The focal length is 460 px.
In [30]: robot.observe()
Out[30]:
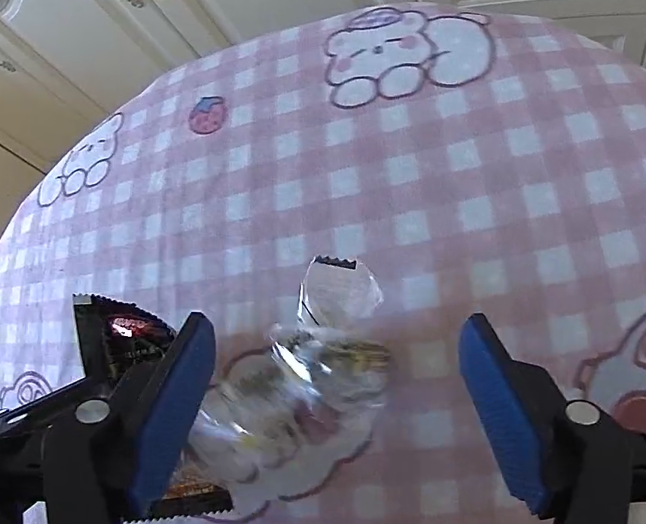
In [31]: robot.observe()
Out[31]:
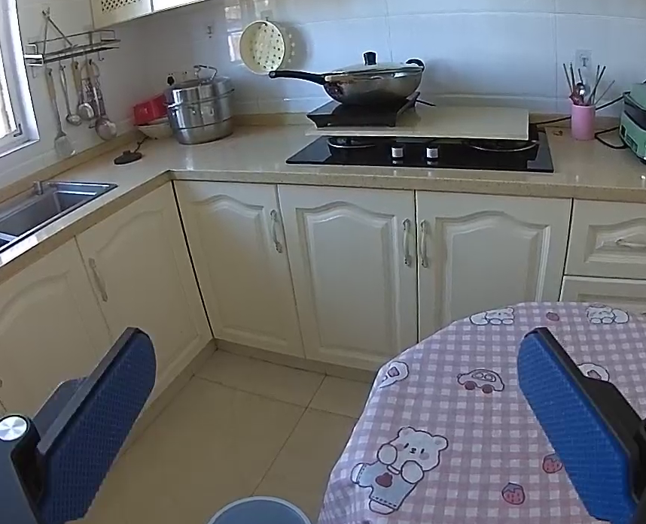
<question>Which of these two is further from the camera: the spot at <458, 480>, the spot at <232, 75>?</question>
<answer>The spot at <232, 75>.</answer>
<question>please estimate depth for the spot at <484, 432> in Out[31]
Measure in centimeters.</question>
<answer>Approx. 54 centimeters.</answer>
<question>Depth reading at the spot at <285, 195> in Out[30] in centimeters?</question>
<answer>Approx. 19 centimeters.</answer>
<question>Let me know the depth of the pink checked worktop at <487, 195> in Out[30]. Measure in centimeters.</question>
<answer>Approx. 16 centimeters.</answer>
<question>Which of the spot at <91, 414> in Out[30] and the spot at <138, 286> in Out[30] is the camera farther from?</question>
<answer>The spot at <138, 286> in Out[30].</answer>
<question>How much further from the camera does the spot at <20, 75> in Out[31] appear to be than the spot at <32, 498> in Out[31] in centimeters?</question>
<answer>Approx. 133 centimeters.</answer>
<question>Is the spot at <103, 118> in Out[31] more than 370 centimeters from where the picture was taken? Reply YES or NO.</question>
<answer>NO.</answer>
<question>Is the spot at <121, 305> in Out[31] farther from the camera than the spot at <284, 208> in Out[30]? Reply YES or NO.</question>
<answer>YES.</answer>
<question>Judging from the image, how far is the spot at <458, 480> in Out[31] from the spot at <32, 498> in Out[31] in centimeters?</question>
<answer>Approx. 52 centimeters.</answer>
